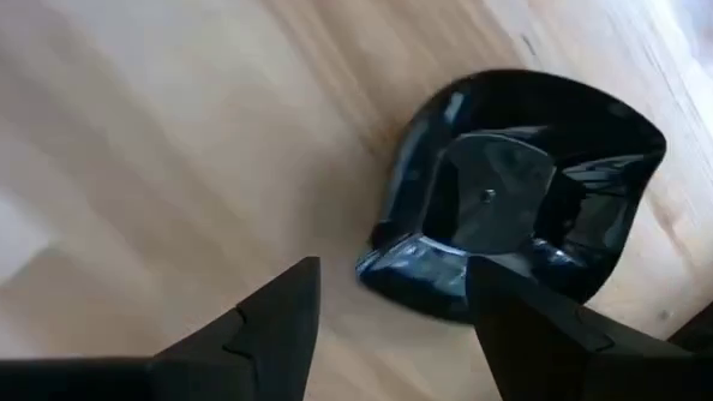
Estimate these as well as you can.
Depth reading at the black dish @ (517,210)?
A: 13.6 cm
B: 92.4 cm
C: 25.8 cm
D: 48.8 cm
A: 13.6 cm
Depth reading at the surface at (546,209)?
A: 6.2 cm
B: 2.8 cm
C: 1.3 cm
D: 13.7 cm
D: 13.7 cm
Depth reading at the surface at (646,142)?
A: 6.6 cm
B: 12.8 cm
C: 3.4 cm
B: 12.8 cm
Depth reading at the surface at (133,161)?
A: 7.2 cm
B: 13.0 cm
B: 13.0 cm
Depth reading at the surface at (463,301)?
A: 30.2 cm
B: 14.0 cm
B: 14.0 cm
